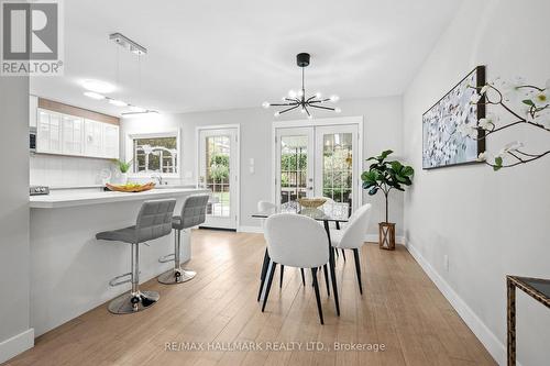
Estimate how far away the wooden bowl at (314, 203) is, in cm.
284.3
